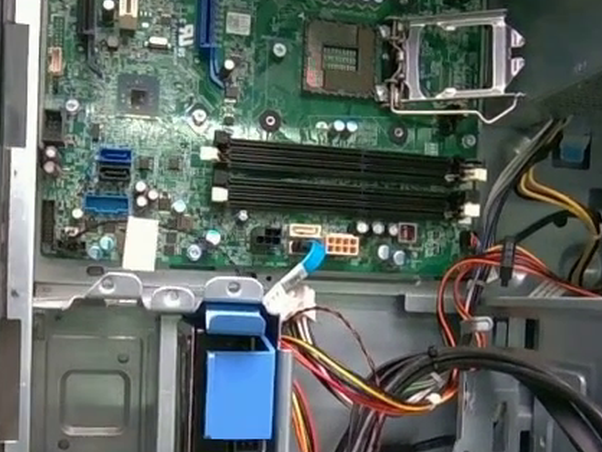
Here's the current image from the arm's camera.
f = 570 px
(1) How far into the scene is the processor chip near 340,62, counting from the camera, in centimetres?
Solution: 32.3 centimetres or so.
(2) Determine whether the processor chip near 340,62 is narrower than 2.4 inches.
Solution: Yes.
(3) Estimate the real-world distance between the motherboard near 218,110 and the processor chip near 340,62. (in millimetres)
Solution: About 77 millimetres apart.
